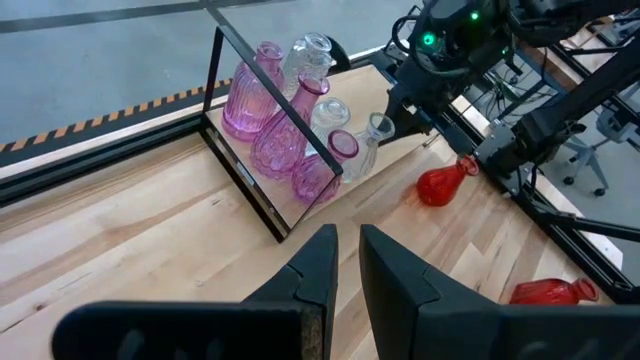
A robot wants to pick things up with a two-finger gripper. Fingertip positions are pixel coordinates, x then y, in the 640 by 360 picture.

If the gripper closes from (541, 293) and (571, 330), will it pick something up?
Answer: No

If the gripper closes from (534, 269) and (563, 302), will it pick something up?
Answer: No

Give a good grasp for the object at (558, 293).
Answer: [[554, 275], [573, 309]]

